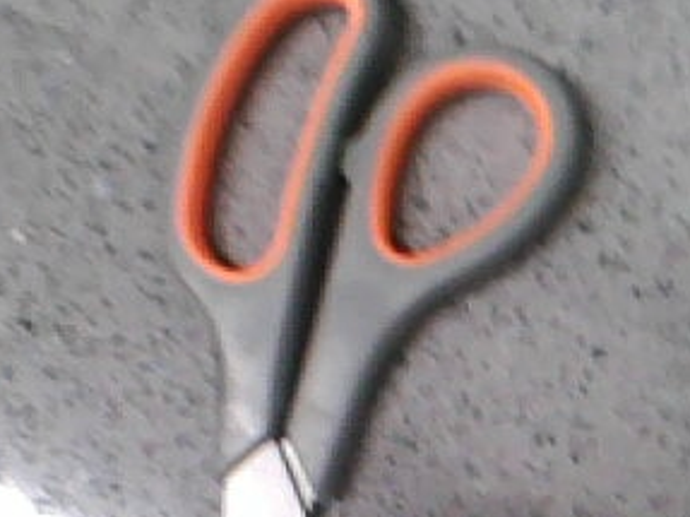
Now find how far the point at x=558, y=438 is from the point at x=174, y=6. Use centimeters. Number only.

12.0

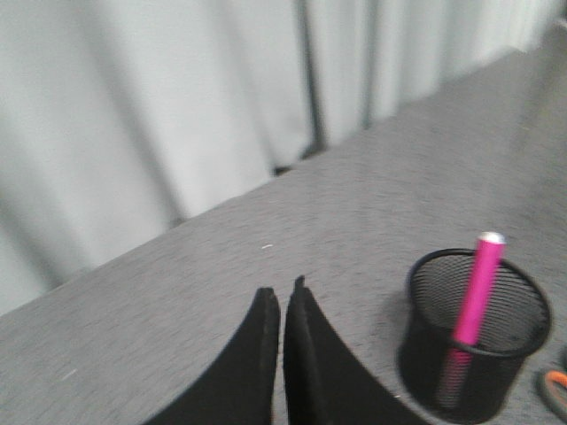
Now find how far the point at x=240, y=251 is from the point at x=182, y=398. Use centimeters. Number only.

39.4

